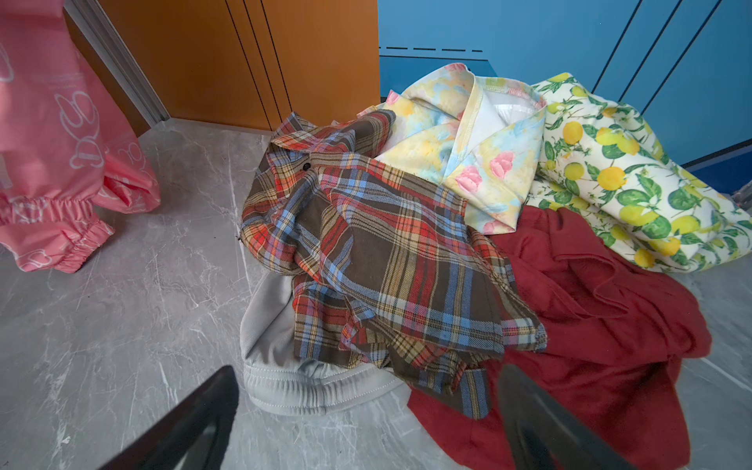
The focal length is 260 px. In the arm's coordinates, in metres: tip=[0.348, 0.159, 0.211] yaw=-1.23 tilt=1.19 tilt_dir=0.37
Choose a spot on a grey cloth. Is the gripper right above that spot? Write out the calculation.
Grey cloth: pixel (285, 378)
Where the gripper would land: (383, 437)
Offset right in the image ≈ -0.088 m
Offset up in the image ≈ 0.040 m
Image right, in the arm's axes = (cos(yaw), sin(yaw)) = (cos(-1.23), sin(-1.23)) = (0.334, -0.942)
Image up, in the arm's axes = (-sin(yaw), cos(yaw)) = (0.942, 0.334)
Move = offset right · image right + offset up · image up = -0.088 · (0.334, -0.942) + 0.040 · (0.942, 0.334) = (0.008, 0.096) m
New position = tip + move = (0.348, 0.159) + (0.008, 0.096) = (0.356, 0.255) m
Distance to move = √(0.008² + 0.096²) = 0.096 m
Lined up (within 0.02 m)? 0.096 ≥ 0.02, so no
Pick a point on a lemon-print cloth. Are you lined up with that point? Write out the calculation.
Lemon-print cloth: pixel (610, 170)
Where the gripper would land: (383, 437)
Offset right in the image ≈ 0.249 m
Offset up in the image ≈ 0.195 m
Image right, in the arm's axes = (cos(yaw), sin(yaw)) = (cos(-1.23), sin(-1.23)) = (0.334, -0.942)
Image up, in the arm's axes = (-sin(yaw), cos(yaw)) = (0.942, 0.334)
Move = offset right · image right + offset up · image up = 0.249 · (0.334, -0.942) + 0.195 · (0.942, 0.334) = (0.267, -0.169) m
New position = tip + move = (0.348, 0.159) + (0.267, -0.169) = (0.615, -0.010) m
Distance to move = √(0.267² + (-0.169)²) = 0.316 m
Lined up (within 0.02 m)? 0.316 ≥ 0.02, so no
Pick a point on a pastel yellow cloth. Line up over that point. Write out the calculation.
Pastel yellow cloth: pixel (468, 155)
Where the gripper would land: (383, 437)
Offset right in the image ≈ 0.122 m
Offset up in the image ≈ 0.254 m
Image right, in the arm's axes = (cos(yaw), sin(yaw)) = (cos(-1.23), sin(-1.23)) = (0.334, -0.942)
Image up, in the arm's axes = (-sin(yaw), cos(yaw)) = (0.942, 0.334)
Move = offset right · image right + offset up · image up = 0.122 · (0.334, -0.942) + 0.254 · (0.942, 0.334) = (0.280, -0.030) m
New position = tip + move = (0.348, 0.159) + (0.280, -0.030) = (0.628, 0.129) m
Distance to move = √(0.280² + (-0.030)²) = 0.282 m
Lined up to begin with (within 0.02 m)? 0.282 ≥ 0.02, so no
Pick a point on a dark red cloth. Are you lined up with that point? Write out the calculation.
Dark red cloth: pixel (590, 325)
Where the gripper would land: (383, 437)
Offset right in the image ≈ 0.199 m
Offset up in the image ≈ 0.071 m
Image right, in the arm's axes = (cos(yaw), sin(yaw)) = (cos(-1.23), sin(-1.23)) = (0.334, -0.942)
Image up, in the arm's axes = (-sin(yaw), cos(yaw)) = (0.942, 0.334)
Move = offset right · image right + offset up · image up = 0.199 · (0.334, -0.942) + 0.071 · (0.942, 0.334) = (0.133, -0.164) m
New position = tip + move = (0.348, 0.159) + (0.133, -0.164) = (0.481, -0.005) m
Distance to move = √(0.133² + (-0.164)²) = 0.211 m
Lined up (within 0.02 m)? 0.211 ≥ 0.02, so no
